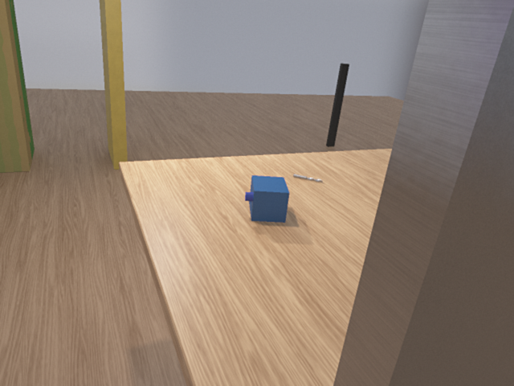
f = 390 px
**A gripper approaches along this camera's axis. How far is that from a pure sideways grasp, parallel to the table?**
About 24 deg

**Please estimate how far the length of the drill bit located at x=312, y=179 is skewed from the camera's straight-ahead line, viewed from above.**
About 74 deg

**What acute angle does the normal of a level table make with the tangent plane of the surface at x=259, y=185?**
About 90 deg

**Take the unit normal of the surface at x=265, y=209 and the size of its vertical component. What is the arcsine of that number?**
About 0 deg

